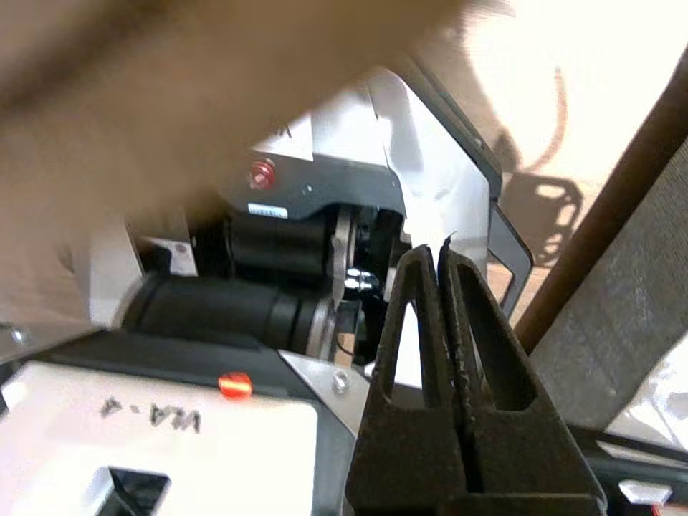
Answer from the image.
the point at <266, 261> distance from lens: 24.5 inches
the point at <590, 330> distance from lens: 25.0 inches
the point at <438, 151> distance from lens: 17.0 inches
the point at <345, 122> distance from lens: 17.2 inches
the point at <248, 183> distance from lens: 19.9 inches
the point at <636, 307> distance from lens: 20.9 inches
